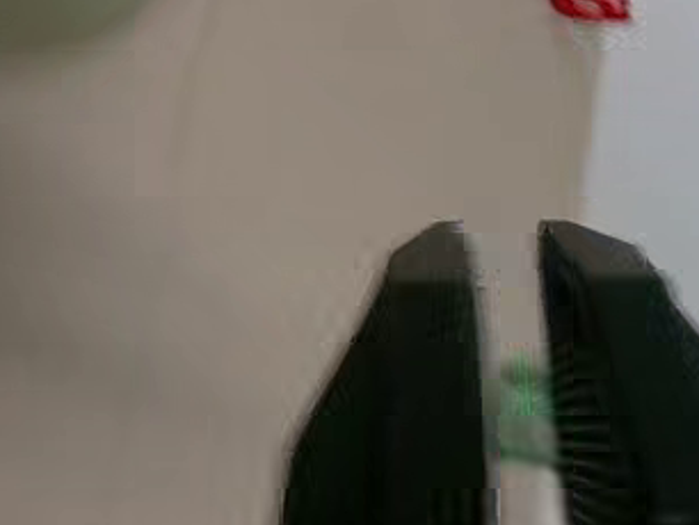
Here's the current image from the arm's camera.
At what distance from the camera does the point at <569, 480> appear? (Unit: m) The camera's distance to the point at <569, 480> comes out to 0.077 m.
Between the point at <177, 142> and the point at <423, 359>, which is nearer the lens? From the camera's viewpoint, the closer of the point at <423, 359> and the point at <177, 142> is the point at <423, 359>.
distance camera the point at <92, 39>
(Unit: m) The distance from the camera to the point at <92, 39> is 0.254 m.
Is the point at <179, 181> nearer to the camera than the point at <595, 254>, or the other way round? Of the point at <595, 254> and the point at <179, 181>, nearest the camera position is the point at <595, 254>.
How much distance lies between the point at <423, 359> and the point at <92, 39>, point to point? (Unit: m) From the point at <423, 359> to the point at <92, 39> it is 0.210 m.
